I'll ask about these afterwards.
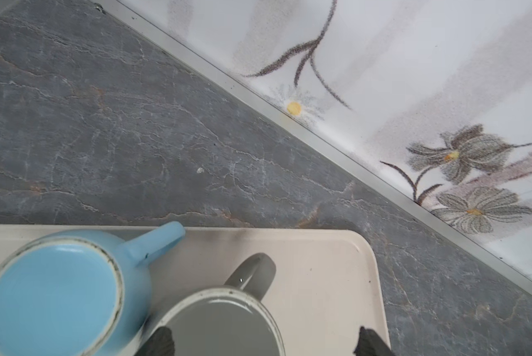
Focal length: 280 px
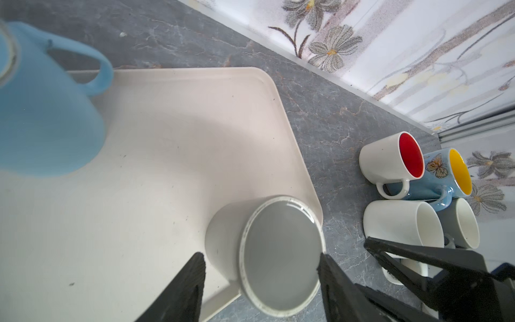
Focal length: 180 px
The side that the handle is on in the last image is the right.
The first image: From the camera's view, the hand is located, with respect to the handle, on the right.
